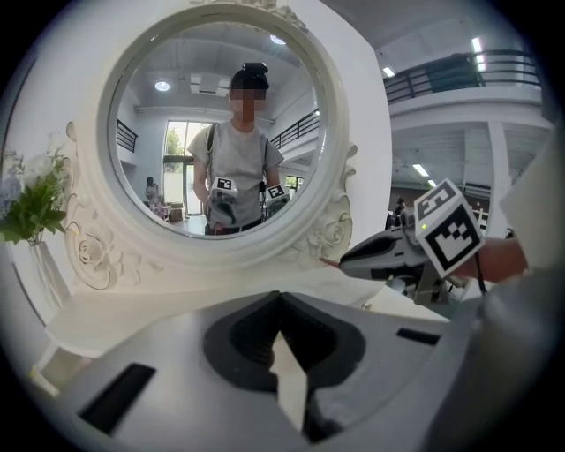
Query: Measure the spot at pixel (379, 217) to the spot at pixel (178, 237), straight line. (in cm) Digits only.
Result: 63.2
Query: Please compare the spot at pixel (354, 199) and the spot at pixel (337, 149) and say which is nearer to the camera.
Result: spot at pixel (337, 149)
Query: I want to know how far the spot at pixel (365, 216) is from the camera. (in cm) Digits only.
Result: 39.1
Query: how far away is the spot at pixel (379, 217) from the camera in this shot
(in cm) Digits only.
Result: 46.6
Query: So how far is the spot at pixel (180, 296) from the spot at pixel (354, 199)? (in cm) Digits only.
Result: 45.7
